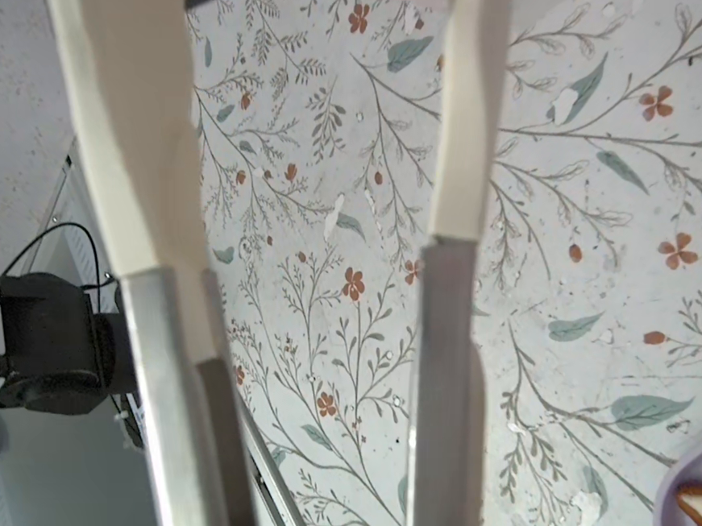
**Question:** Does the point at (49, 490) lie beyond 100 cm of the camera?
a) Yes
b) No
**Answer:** b

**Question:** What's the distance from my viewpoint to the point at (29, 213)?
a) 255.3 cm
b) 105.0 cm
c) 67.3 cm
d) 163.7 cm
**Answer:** c

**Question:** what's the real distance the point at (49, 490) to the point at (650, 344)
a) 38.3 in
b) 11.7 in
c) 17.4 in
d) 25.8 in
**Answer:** d

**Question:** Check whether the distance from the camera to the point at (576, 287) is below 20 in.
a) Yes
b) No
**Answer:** a

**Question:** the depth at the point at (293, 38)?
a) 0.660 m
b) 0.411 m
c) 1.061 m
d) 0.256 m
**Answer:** b

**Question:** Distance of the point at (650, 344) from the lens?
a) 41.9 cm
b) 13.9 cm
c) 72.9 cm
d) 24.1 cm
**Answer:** d

